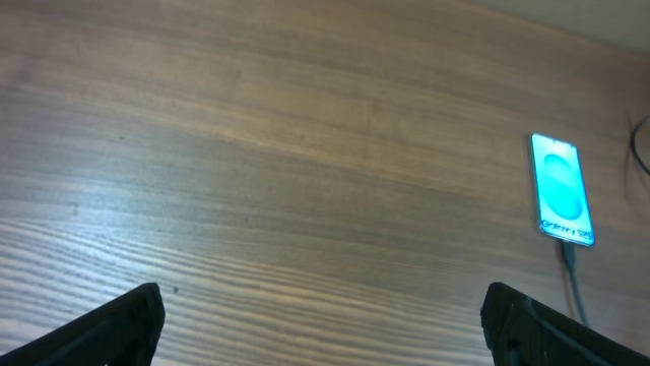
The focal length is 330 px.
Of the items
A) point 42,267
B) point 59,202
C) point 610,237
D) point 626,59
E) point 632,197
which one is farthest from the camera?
point 626,59

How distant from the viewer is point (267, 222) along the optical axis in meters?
0.317

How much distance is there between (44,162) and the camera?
0.980 feet

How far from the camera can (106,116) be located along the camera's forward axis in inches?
13.05

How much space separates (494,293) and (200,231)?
10.41 inches

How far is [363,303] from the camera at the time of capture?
0.302 m

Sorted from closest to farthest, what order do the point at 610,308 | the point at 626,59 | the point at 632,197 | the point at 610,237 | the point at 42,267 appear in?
the point at 42,267
the point at 610,308
the point at 610,237
the point at 632,197
the point at 626,59

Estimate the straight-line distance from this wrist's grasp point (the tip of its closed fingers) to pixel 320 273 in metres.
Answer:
0.216

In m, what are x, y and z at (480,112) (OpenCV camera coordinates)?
(0.213, -0.098, 0.449)

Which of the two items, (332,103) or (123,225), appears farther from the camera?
(332,103)

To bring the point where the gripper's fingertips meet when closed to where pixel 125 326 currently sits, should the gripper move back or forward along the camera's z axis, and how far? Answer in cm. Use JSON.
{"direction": "back", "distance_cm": 1.9}

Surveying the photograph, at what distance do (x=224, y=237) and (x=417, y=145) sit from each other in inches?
9.65

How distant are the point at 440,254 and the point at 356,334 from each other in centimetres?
12.0

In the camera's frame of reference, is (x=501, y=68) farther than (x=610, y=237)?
Yes

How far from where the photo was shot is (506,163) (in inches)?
16.42

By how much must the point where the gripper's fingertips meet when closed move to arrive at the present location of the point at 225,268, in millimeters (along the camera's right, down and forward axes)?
(-87, 41, 195)

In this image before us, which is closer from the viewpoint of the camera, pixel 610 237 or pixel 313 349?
pixel 313 349

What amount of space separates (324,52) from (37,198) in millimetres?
349

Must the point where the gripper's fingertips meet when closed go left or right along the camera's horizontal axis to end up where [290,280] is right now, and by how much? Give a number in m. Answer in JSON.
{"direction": "left", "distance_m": 0.030}

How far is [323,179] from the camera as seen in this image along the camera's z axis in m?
0.351

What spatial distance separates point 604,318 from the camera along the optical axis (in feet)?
1.141

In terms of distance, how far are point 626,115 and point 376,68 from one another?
418 millimetres

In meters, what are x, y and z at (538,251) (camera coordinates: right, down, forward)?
(0.240, 0.076, 0.368)

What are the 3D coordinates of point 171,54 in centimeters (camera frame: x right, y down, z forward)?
(-18.2, -15.2, 38.4)

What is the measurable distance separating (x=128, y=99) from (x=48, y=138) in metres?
0.081

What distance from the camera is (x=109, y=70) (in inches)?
14.04

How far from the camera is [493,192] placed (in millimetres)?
391
